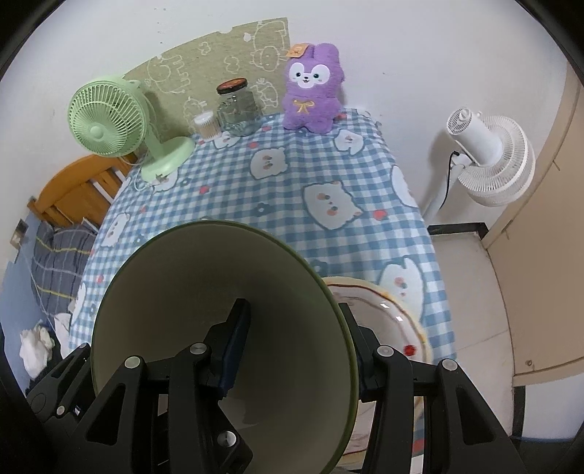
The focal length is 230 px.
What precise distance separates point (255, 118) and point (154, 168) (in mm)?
283

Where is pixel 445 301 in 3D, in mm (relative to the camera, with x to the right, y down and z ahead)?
(206, 68, 243)

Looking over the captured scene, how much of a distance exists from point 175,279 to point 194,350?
50mm

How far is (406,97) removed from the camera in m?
0.46

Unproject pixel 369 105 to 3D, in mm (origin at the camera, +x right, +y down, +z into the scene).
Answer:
(217, -397, 495)

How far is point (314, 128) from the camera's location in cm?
44.6

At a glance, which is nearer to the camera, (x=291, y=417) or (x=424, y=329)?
(x=291, y=417)

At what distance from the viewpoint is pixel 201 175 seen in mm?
442

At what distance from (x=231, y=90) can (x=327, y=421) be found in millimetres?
534

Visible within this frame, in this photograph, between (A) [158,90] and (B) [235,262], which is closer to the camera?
(B) [235,262]

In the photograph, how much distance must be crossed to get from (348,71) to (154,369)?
2.074 feet

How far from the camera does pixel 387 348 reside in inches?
2.89

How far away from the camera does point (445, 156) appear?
61.8 centimetres

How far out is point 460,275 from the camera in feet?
3.09

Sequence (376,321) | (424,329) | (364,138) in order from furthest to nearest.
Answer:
(364,138) → (424,329) → (376,321)

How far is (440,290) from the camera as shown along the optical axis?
0.25 meters

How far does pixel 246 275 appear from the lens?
0.10 m

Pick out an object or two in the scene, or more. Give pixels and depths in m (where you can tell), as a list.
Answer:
- cream plate [394,321]: 0.201 m
- bowl [204,274]: 0.112 m
- white floor fan [489,152]
